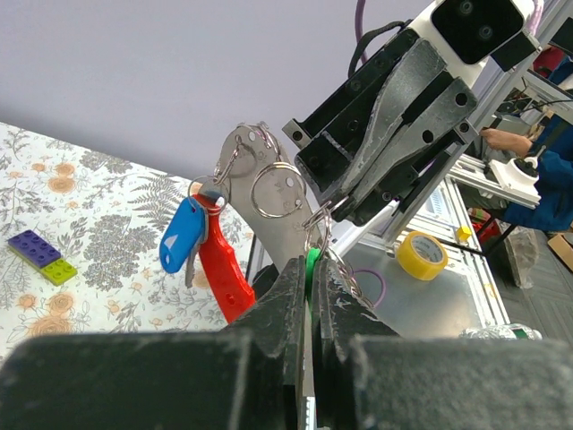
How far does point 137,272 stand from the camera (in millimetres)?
619

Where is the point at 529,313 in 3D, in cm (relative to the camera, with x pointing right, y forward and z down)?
(146.9, 218.6, 59.8)

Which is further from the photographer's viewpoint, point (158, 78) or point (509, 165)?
point (509, 165)

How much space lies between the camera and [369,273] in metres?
0.782

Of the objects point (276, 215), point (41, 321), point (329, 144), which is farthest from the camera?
point (41, 321)

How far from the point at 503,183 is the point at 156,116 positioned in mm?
1092

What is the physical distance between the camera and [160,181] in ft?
2.550

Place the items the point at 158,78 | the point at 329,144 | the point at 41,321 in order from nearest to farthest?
the point at 329,144 → the point at 41,321 → the point at 158,78

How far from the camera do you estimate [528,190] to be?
4.051 ft

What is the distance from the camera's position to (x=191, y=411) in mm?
30

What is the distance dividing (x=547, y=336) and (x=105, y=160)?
244.2 cm

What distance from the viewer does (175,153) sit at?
2.616 ft

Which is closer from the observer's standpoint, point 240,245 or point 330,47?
point 330,47

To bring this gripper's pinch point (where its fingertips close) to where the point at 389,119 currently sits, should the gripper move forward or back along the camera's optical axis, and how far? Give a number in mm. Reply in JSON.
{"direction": "forward", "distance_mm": 39}

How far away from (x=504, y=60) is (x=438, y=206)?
2.954 feet

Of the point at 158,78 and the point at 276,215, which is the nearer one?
the point at 276,215

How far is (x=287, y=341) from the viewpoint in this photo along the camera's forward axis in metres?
0.071

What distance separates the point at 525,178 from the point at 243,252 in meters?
1.057

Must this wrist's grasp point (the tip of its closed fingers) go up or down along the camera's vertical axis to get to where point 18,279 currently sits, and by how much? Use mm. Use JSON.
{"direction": "down", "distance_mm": 69}

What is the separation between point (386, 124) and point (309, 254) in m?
0.084

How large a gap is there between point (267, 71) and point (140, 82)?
22.9 centimetres

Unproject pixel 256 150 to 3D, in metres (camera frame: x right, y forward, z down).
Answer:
(-0.012, 0.165, -0.027)

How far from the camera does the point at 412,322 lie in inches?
28.53

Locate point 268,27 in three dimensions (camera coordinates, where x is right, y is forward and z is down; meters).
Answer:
(-0.028, 0.626, -0.303)

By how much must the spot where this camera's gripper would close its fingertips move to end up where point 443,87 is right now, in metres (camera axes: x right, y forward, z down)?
(0.076, 0.058, -0.091)

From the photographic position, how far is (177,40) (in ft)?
2.144

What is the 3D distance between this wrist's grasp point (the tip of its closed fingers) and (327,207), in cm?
2.6
